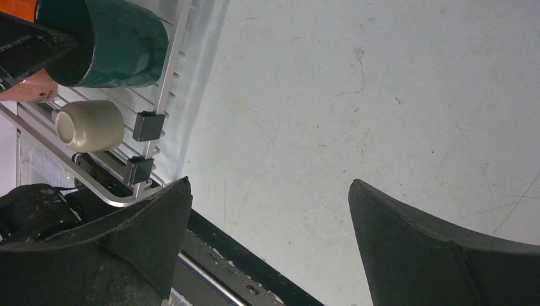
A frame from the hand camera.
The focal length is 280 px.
- How far does the hand need to go straight ahead to be even with the cream mug at column 88, row 121? Tell me briefly.
- 147 millimetres forward.
- How far across, left or right, is the dark mug at column 117, row 60 from the jaws? Tell me briefly.
- It comes to 137 millimetres left.
- How far in the gripper's pointing direction does the dark mug at column 117, row 60 lie beyond the fingertips? Tell me briefly.
- Estimated 138 millimetres.
